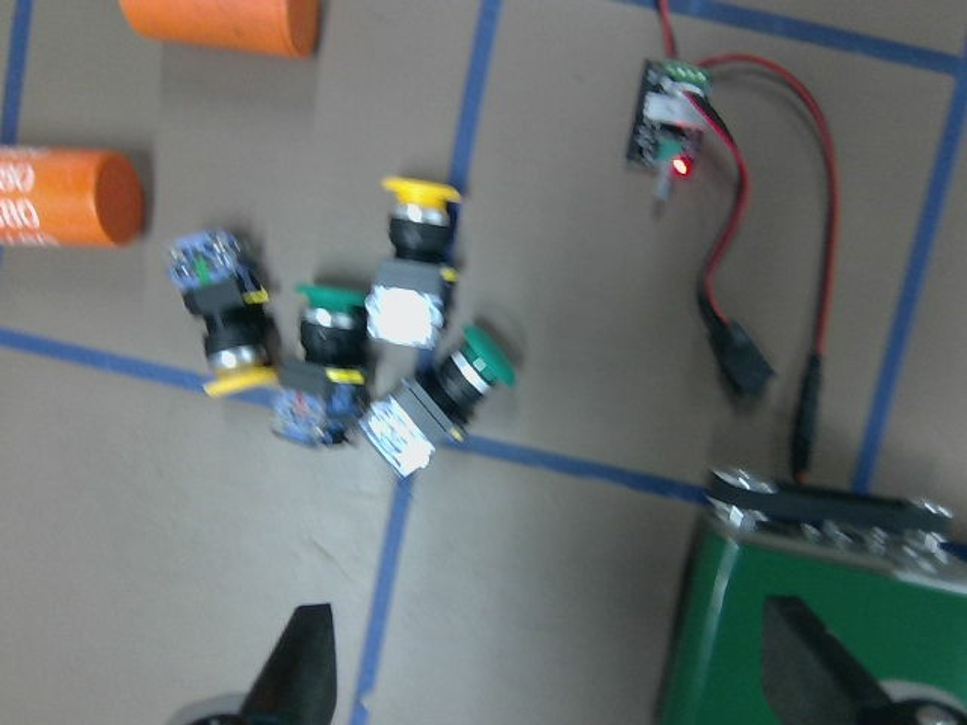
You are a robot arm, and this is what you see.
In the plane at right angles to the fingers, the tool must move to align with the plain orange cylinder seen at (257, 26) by 4.7 in left and 7.7 in up.
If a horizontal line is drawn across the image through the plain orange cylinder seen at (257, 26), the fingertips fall below it.
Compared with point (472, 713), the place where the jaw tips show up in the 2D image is higher.
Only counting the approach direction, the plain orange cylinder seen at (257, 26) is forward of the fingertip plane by 7.3 in.
